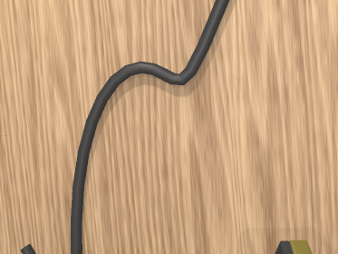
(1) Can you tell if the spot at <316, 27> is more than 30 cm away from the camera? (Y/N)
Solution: N
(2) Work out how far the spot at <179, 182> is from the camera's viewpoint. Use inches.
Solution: 9.0 in
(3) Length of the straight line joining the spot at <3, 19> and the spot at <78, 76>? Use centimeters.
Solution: 5.1 cm
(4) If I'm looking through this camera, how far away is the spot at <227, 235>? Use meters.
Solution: 0.230 m
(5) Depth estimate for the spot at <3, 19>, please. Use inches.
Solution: 9.0 in
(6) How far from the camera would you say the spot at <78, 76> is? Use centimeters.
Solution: 22.8 cm
